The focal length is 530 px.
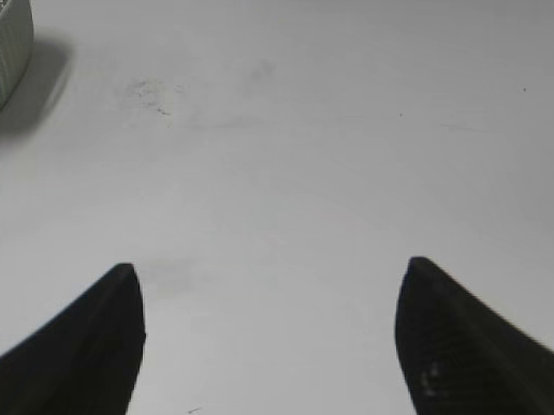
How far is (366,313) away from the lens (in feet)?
1.11

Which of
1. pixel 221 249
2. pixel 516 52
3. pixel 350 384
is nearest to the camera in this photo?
pixel 350 384

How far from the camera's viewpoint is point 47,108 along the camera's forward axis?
451mm

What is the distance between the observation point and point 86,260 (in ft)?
1.17

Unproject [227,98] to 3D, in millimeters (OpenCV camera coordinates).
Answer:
(-44, -98, 467)

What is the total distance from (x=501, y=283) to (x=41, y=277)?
30.5 centimetres

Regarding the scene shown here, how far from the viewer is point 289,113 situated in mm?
457

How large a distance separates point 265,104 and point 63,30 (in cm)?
22.7

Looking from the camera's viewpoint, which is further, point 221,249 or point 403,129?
point 403,129

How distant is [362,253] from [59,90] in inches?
11.90

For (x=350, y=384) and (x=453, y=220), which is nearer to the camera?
(x=350, y=384)

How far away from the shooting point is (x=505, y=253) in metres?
0.37

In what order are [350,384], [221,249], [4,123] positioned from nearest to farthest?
[350,384]
[221,249]
[4,123]

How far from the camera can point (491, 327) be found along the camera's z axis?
8.9 centimetres

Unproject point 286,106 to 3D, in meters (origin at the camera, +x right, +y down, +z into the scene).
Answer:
(0.008, -0.089, 0.462)

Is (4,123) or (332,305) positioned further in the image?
(4,123)

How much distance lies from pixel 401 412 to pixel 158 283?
167 millimetres

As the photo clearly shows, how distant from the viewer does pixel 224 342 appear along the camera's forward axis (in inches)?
12.72

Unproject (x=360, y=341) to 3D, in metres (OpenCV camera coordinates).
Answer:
(0.051, 0.083, 0.327)

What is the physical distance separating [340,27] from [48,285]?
37.7 centimetres

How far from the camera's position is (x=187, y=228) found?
14.79 inches

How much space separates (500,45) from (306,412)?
41.7 cm

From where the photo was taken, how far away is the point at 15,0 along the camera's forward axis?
40.6 centimetres
